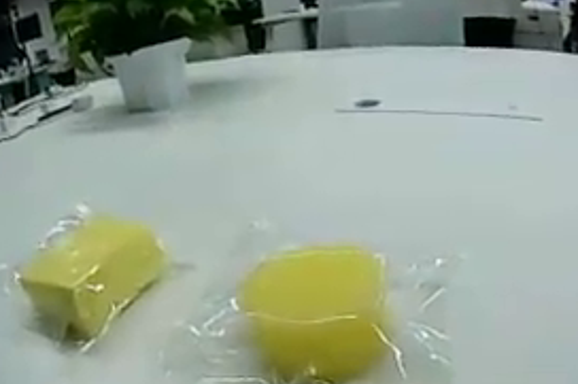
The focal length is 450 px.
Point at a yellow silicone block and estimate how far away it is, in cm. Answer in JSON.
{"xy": [313, 304], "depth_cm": 21.7}
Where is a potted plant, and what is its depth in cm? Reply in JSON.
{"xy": [134, 20], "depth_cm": 70.6}
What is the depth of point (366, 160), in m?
0.448
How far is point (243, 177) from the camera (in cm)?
46.0
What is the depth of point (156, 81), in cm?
79.4
